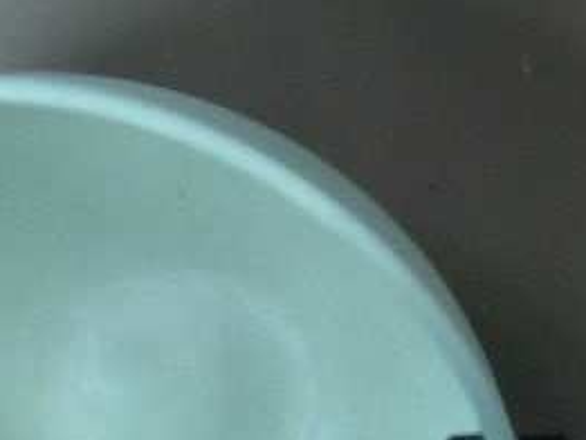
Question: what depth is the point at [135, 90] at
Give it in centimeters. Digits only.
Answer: 14.9

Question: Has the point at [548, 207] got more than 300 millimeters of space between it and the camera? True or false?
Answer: false

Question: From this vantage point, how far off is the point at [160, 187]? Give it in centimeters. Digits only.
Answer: 16.7

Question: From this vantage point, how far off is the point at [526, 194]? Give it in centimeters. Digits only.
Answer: 17.7

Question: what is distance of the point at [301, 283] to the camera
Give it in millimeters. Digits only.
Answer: 170

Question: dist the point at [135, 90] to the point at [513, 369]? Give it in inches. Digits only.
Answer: 3.4

